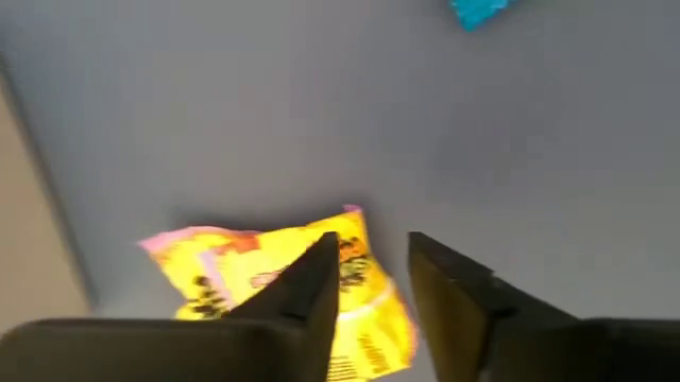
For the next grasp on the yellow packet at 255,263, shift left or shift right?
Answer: Left.
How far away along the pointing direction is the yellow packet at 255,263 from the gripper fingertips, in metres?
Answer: Roughly 0.017 metres.
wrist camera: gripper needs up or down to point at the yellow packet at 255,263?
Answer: Down.
